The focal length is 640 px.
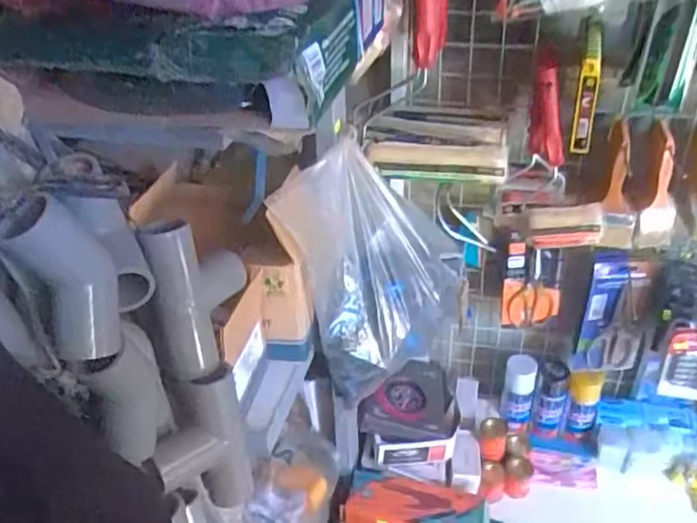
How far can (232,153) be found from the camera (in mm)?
1114

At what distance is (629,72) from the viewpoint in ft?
3.29

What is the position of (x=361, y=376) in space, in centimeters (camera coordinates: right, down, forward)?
(2.1, 17.4, 97.0)

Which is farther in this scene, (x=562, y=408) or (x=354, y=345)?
(x=562, y=408)

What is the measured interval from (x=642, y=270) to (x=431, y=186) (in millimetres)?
470

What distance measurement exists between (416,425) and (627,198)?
0.58 meters

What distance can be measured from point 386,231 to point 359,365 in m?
0.21

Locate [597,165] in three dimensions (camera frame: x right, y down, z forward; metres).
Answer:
(0.462, -0.177, 1.181)

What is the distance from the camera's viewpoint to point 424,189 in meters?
1.35

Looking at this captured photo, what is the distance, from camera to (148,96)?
0.54m

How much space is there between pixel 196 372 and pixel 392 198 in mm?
599

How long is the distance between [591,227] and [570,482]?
0.63 meters

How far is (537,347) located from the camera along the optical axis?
1.40m

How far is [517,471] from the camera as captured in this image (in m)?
1.31

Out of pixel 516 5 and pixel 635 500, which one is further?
pixel 635 500

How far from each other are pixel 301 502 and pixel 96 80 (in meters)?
0.84

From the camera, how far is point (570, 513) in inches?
51.06

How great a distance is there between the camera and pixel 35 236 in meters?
0.31

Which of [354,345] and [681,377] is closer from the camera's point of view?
[354,345]

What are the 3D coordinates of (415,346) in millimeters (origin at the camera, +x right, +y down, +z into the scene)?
(103, 130, 976)

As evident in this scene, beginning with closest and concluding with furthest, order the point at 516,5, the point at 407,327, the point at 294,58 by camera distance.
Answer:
1. the point at 294,58
2. the point at 516,5
3. the point at 407,327

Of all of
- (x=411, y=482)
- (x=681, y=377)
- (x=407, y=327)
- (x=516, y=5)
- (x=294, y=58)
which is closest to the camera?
(x=294, y=58)

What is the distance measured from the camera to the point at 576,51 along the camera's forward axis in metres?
1.09
